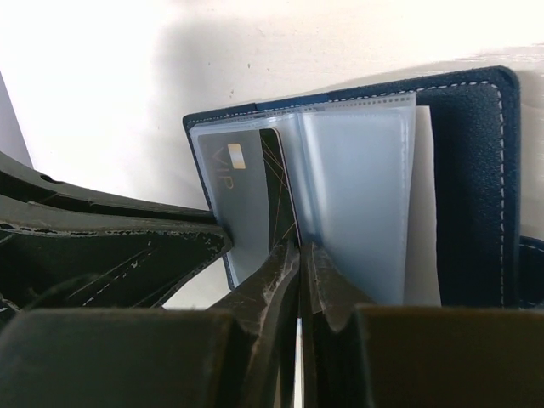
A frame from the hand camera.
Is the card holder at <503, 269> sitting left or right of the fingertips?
right

